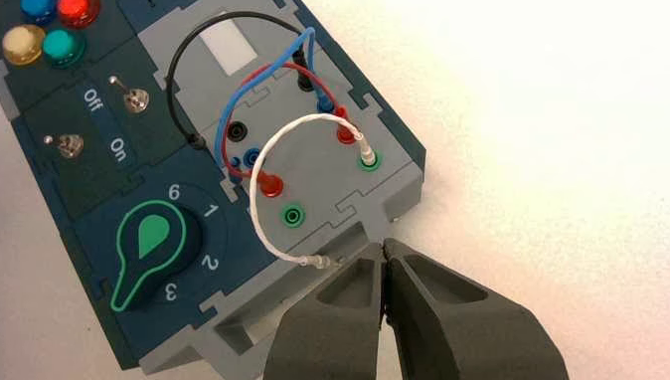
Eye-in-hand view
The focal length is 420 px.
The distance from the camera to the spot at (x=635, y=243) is 0.292 m.
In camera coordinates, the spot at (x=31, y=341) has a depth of 0.363 m.
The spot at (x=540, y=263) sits 0.301 m from the camera.
